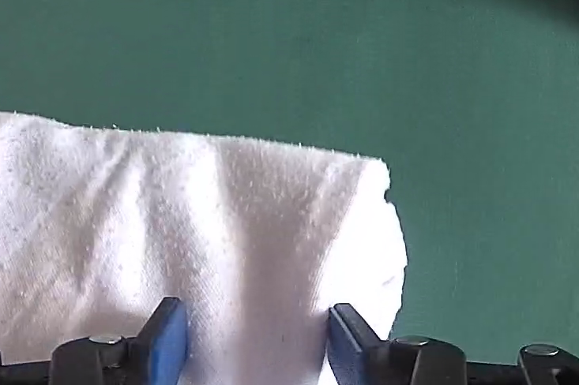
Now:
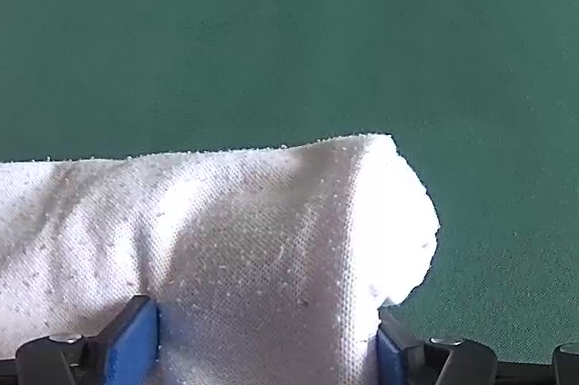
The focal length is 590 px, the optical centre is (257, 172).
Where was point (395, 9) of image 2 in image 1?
[401, 83]
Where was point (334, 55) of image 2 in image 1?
[345, 111]
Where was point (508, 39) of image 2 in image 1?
[486, 119]
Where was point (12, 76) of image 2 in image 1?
[74, 79]
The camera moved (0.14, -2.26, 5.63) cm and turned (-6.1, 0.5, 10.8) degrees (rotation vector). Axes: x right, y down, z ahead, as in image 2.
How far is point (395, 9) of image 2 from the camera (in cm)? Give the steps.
Match in image 1: (401, 83)
Lens distortion: too large to triangulate
Depth ≈ 24.9 cm
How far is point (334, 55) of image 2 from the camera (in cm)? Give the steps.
Match in image 1: (345, 111)
Lens distortion: small
Corrected for the turn = (345, 111) rotated by (6.1, -0.5, -10.8) degrees = (322, 32)
Parallax in y = 32 − 55 = -23 px
Pixels from centre = 32 − 172 = -140 px
Depth = (focal length × move down − pixels from centre × move ahead) / parallax = (590 × (-2.26) − (-140) × 5.63) / (-23) = (-1333.4 − (-788.2)) / (-23) = -545.2 / (-23) = 23.7 cm
